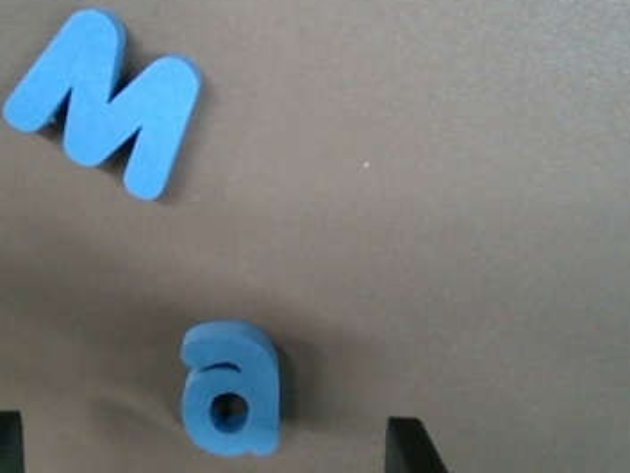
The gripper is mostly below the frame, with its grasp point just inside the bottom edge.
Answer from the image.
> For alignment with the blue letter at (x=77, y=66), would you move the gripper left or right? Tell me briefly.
Easy: left.
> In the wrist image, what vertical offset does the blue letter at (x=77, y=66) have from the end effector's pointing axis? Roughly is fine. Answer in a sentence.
Nudge it 91 mm up.
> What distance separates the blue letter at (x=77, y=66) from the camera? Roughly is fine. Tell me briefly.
Close to 146 mm.
